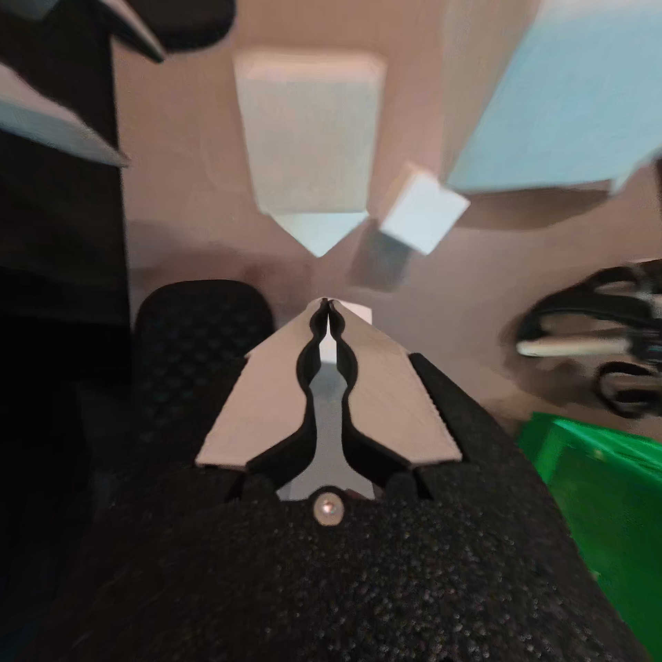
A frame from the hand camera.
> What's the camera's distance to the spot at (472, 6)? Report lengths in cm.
6.7
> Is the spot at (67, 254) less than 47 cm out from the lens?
yes
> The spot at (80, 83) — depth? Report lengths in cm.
25.7
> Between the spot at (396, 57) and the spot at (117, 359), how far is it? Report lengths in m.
0.420
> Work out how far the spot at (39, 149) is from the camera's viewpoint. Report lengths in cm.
23.7
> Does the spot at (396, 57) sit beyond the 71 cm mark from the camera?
no
